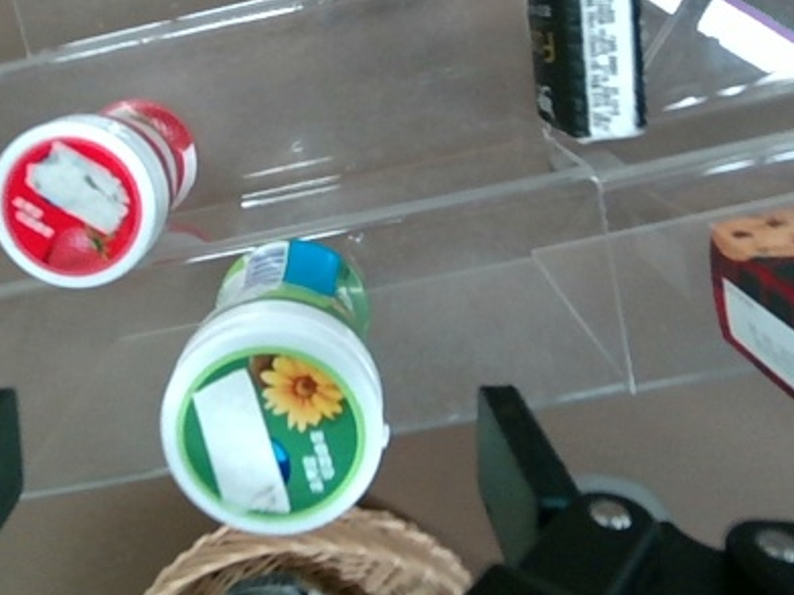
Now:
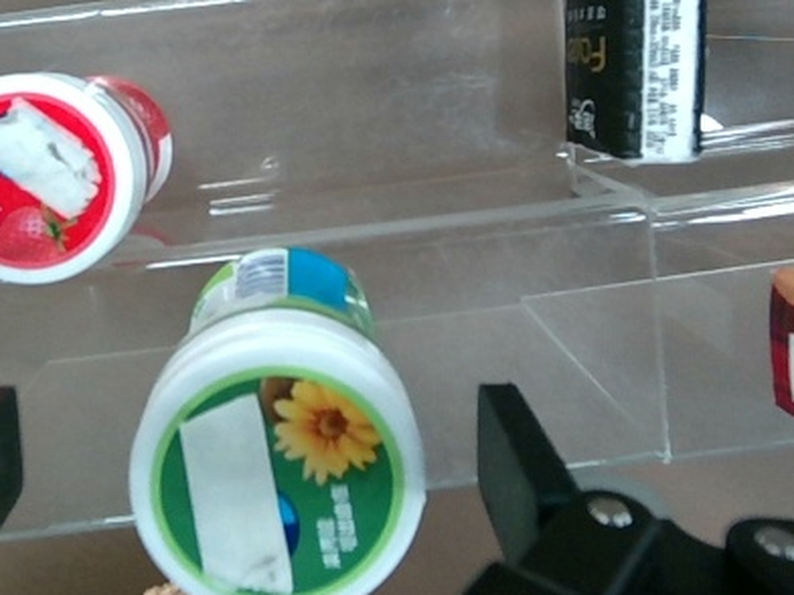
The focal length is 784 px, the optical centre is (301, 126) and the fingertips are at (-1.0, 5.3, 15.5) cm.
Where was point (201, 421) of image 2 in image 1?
[208, 391]
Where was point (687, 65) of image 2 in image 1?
[624, 52]
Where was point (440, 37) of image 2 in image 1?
[420, 36]
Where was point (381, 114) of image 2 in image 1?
[375, 108]
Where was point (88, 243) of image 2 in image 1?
[125, 252]
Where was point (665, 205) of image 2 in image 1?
[612, 176]
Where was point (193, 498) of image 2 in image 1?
[208, 447]
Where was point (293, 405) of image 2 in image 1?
[275, 374]
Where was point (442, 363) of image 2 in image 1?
[429, 323]
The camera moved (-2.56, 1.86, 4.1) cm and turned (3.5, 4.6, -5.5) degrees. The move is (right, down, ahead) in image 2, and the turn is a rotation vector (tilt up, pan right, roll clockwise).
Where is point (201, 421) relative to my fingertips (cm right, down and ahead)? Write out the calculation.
Same point in image 1: (208, 391)
Lens distortion: small
Corrected for the turn = (208, 391) rotated by (-3.5, -4.6, 5.5) degrees = (112, 436)
Shift in x = 112 - 201 = -89 px
Pixels from centre = 112 - 301 = -189 px
Depth = (focal length * move right - pixels from centre * move ahead) / shift = (784 * (-2.56) - (-189) * 4.1) / (-89) = (-2007.04 - (-774.9)) / (-89) = -1232.14 / (-89) = 13.8 cm
Right of the camera = (x - centre x) * depth / focal length = (201 - 301) * 13.8 / 784 = -1.8 cm
Down from the camera = (y - centre y) * depth / focal length = (421 - 126) * 13.8 / 784 = 5.2 cm
Offset = (right, down, depth) - fingertips = (-1.8, 5.2, 13.8) - (-1.0, 5.3, 15.5) = (-0.8, -0.1, -1.7) cm
If I closed now, would that point be between the fingertips? yes
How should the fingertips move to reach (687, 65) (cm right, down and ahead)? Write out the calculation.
Same point in image 1: (624, 52)
Lens distortion: small
Corrected for the turn = (624, 52) rotated by (-3.5, -4.6, 5.5) degrees = (555, 129)
Shift in x = 555 - 687 = -132 px
Pixels from centre = 555 - 301 = 254 px
Depth = (focal length * move right - pixels from centre * move ahead) / shift = (784 * (-2.56) - 254 * 4.1) / (-132) = (-2007.04 - 1041.4) / (-132) = -3048.44 / (-132) = 23.1 cm
Right of the camera = (x - centre x) * depth / focal length = (687 - 301) * 23.1 / 784 = 11.4 cm
Down from the camera = (y - centre y) * depth / focal length = (65 - 126) * 23.1 / 784 = -1.8 cm
Offset = (right, down, depth) - fingertips = (11.4, -1.8, 23.1) - (-1.0, 5.3, 15.5) = (12.4, -7.1, 7.6) cm
If I closed now, would that point be between the fingertips? no
